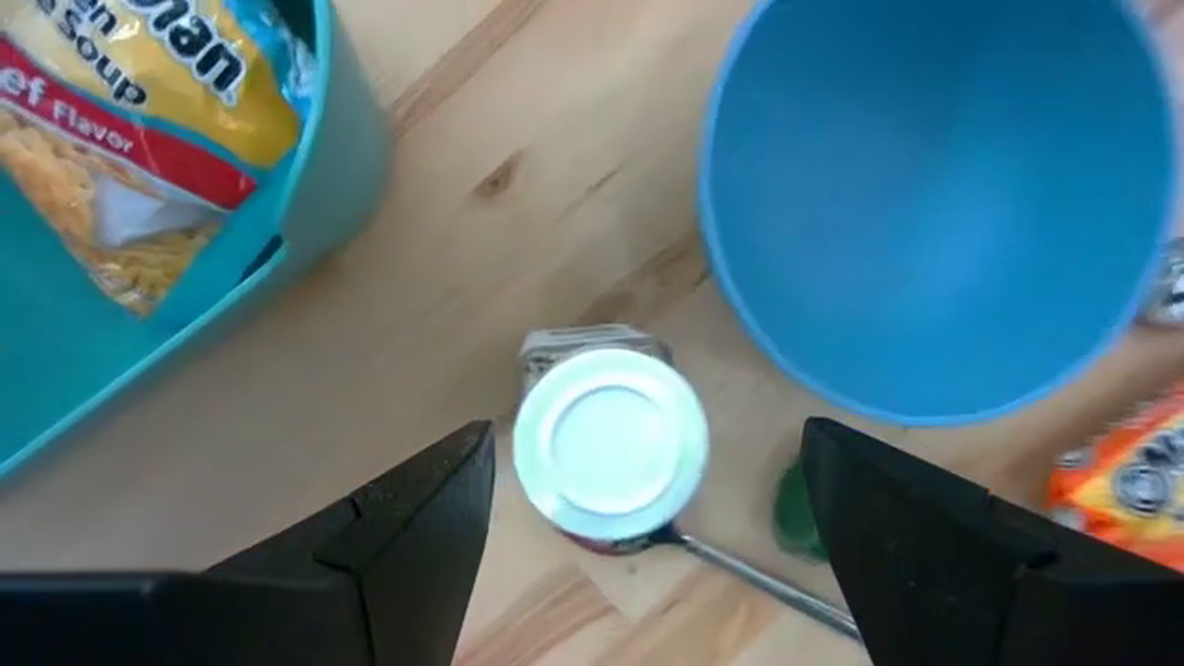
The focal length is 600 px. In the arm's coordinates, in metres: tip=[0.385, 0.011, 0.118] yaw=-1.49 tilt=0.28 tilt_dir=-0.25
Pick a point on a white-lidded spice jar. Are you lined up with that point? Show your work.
White-lidded spice jar: pixel (607, 441)
Going straight down, the gripper lands at: (631, 413)
Offset right in the picture ≈ -0.005 m
Offset up in the picture ≈ -0.006 m
Picture right, in the arm's axes = (cos(yaw), sin(yaw)) = (cos(-1.49), sin(-1.49)) = (0.081, -0.997)
Picture up, in the arm's axes = (-sin(yaw), cos(yaw)) = (0.997, 0.081)
Move = offset right * picture right + offset up * picture up = -0.005 * (0.081, -0.997) + (-0.006) * (0.997, 0.081) = (-0.006, 0.004) m
Target = tip + move = (0.385, 0.011) + (-0.006, 0.004) = (0.379, 0.015) m
Distance to move = sqrt((-0.006)^2 + 0.004^2) = 0.007 m
Lined up (within 0.02 m)? 0.007 < 0.02, so yes
